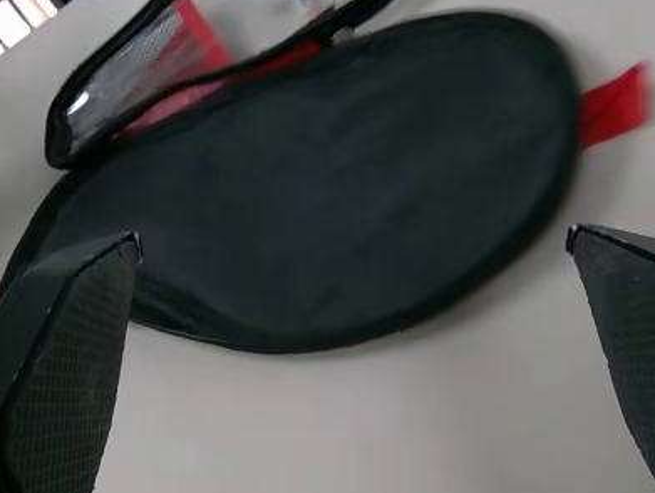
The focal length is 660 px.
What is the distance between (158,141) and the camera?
33.7 centimetres

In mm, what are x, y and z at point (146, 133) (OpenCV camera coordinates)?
(-97, -61, 347)

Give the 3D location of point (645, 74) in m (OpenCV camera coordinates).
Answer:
(0.108, -0.058, 0.227)

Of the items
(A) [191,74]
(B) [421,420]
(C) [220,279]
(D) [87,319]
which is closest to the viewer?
(D) [87,319]

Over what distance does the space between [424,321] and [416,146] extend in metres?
0.072

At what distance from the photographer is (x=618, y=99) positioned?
22.1 cm

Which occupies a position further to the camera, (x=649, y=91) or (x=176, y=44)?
(x=176, y=44)

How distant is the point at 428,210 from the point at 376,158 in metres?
0.039

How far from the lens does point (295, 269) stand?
0.766ft

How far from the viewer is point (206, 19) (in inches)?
16.00

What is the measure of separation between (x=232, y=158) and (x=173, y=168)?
0.035 m

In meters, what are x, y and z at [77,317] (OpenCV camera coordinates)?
(-0.029, 0.008, 0.076)

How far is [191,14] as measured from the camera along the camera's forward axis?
1.352 feet

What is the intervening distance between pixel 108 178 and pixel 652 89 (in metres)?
0.252

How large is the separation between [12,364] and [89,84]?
400mm

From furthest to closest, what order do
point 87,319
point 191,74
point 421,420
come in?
point 191,74 → point 421,420 → point 87,319

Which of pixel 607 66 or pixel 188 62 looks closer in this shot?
pixel 607 66

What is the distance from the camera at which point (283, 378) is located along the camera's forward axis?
210mm

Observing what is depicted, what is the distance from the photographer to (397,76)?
27.5cm

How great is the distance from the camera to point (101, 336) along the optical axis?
0.279 ft

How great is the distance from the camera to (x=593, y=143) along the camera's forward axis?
0.216 metres

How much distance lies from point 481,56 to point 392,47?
0.047 m

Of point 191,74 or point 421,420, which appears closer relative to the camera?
point 421,420
